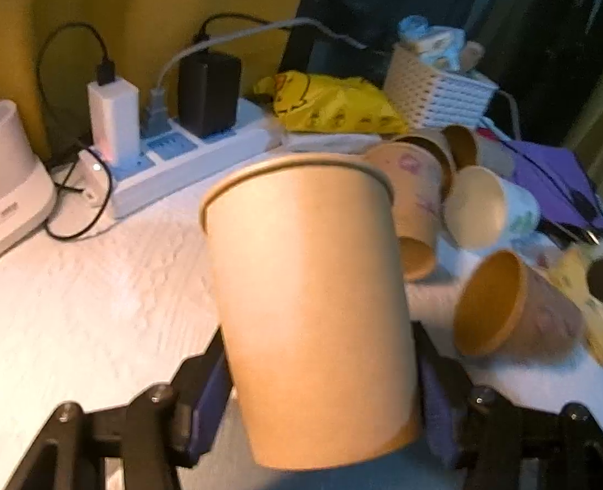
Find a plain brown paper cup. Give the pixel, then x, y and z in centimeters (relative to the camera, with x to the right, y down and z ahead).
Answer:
(311, 306), at (0.2, 1.4, 7.7)

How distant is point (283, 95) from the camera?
29.6 cm

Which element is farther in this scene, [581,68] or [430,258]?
[581,68]

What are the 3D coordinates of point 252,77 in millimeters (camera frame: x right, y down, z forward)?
(-50, -165, 302)

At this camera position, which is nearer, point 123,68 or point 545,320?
point 545,320

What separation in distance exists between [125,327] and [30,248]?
0.106 metres

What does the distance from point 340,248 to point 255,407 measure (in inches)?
1.84

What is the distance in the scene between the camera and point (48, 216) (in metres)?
0.206

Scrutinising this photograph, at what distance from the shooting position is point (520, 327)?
0.516 feet

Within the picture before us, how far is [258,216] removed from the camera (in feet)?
0.280

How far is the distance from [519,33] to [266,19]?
0.919 metres

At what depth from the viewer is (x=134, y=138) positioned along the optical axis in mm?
218

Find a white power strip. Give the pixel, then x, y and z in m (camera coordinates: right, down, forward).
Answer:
[190,159], at (-0.087, -0.067, 0.248)

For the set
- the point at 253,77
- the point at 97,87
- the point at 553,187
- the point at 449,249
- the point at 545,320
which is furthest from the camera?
the point at 553,187

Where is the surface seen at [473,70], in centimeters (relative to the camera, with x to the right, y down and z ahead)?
(20.1, -20.9, 32.4)

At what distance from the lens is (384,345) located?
0.079 meters

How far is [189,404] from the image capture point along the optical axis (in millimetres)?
74

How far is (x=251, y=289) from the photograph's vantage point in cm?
8.2

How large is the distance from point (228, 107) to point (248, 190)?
207 millimetres
